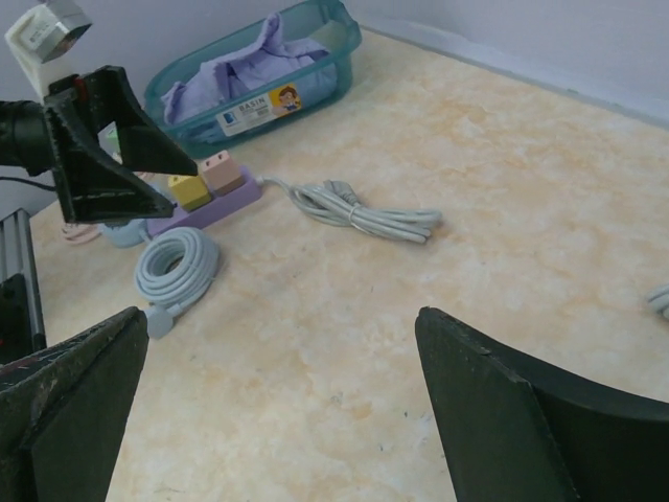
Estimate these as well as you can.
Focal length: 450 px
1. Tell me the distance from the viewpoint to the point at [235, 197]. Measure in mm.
about 600 mm
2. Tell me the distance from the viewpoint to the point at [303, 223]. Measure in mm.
about 563 mm
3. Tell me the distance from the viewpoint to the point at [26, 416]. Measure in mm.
about 75 mm
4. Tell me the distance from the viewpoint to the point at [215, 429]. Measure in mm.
about 418 mm
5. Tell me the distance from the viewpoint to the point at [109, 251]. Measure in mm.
about 647 mm
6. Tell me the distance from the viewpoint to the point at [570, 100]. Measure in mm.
about 564 mm
